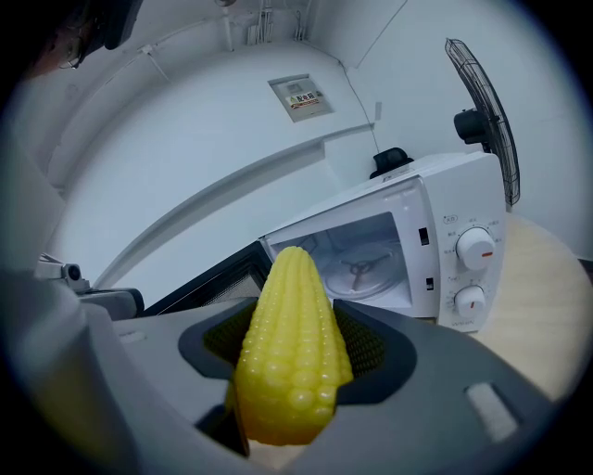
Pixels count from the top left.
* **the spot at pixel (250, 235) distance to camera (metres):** 1.158
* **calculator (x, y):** Can't see any calculator
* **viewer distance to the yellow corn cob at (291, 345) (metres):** 0.057
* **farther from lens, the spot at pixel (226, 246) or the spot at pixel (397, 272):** spot at pixel (226, 246)
